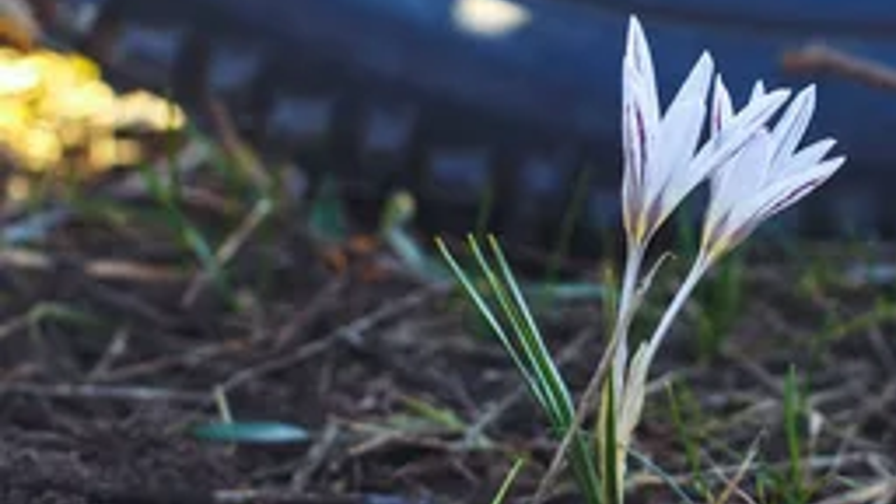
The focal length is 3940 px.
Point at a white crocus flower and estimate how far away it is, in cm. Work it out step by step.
Location: (666, 183)
Edge pixels: (621, 453), (705, 54)
Span in the image = sqrt((705 - 621)^2 + (453 - 54)^2) = 408 px
Real span ≈ 7.9 cm
Depth = focal length * real span / span in the image = 3940 * 7.9 / 408 = 76.3 cm
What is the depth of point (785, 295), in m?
0.949
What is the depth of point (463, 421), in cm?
87.0
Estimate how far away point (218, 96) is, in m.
0.939
